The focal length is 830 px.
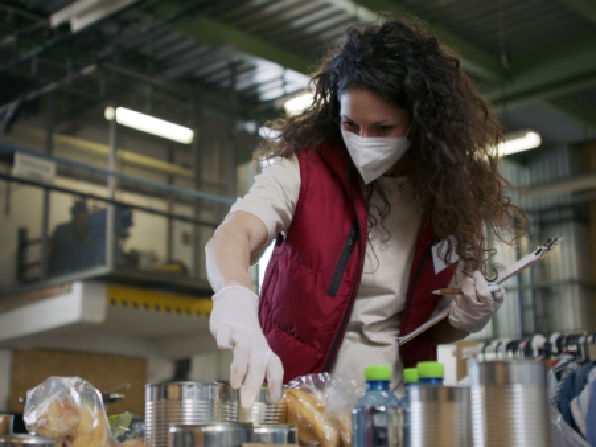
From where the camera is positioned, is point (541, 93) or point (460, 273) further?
point (541, 93)

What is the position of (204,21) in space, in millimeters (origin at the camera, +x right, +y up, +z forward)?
(-974, 2091, 8657)

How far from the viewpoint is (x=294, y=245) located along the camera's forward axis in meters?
1.83

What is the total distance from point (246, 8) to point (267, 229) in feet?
23.6

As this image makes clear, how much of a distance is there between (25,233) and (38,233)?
0.87 ft

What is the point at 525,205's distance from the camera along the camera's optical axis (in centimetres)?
1321

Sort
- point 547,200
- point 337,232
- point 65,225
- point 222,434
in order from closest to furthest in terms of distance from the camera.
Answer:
1. point 222,434
2. point 337,232
3. point 65,225
4. point 547,200

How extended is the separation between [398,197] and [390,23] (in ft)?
1.33

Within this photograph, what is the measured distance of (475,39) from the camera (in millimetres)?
9108

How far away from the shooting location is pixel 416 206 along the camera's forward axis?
77.6 inches

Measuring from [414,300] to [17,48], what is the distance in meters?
8.58

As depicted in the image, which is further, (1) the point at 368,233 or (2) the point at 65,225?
(2) the point at 65,225

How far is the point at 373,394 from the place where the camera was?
1.20 m

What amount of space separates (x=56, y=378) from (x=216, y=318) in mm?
287

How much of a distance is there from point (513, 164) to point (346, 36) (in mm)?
11456

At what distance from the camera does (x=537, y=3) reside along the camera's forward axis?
843 cm

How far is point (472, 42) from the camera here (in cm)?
919

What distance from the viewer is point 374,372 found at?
1.24m

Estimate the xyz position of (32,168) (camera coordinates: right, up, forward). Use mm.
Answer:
(-2262, 467, 7093)

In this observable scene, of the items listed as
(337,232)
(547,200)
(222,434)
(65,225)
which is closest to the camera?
(222,434)

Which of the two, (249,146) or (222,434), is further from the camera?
(249,146)

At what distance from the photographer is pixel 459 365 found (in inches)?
159

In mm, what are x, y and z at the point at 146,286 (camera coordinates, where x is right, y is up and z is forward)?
(-1721, -711, 9441)
